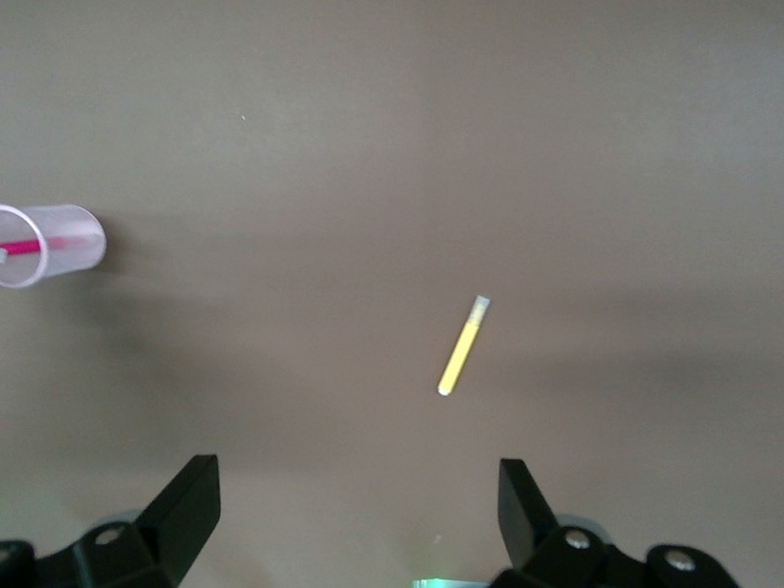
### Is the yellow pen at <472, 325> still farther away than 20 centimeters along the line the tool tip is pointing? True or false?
true

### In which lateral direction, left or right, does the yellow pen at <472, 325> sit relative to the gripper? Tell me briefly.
Relative to my fingers, the yellow pen at <472, 325> is on my right.

